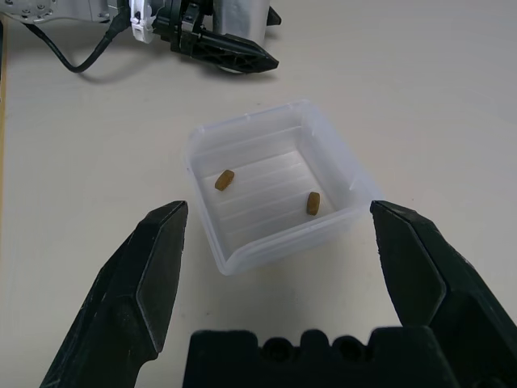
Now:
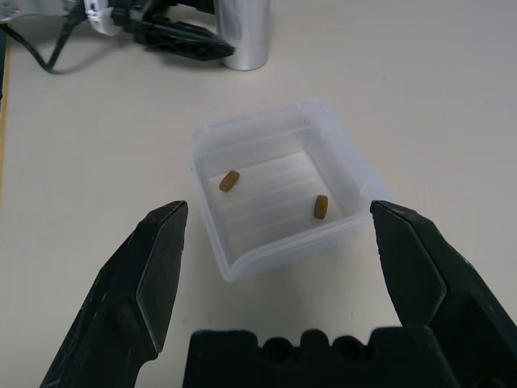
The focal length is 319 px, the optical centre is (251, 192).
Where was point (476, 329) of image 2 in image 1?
on the gripper
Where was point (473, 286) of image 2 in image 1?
on the gripper
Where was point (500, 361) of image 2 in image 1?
on the gripper
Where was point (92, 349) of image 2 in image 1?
on the gripper
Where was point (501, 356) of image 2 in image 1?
on the gripper
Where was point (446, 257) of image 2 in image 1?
on the gripper
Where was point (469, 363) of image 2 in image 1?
on the gripper
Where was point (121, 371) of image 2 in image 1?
on the gripper
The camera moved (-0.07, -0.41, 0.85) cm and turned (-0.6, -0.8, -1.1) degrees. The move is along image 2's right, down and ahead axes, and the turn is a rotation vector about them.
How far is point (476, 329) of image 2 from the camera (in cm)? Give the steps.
Same point in image 1: it moves with the camera, so can't triangulate
Depth ≈ 7.1 cm
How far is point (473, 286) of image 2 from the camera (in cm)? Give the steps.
Same point in image 1: it moves with the camera, so can't triangulate
Depth ≈ 7.4 cm
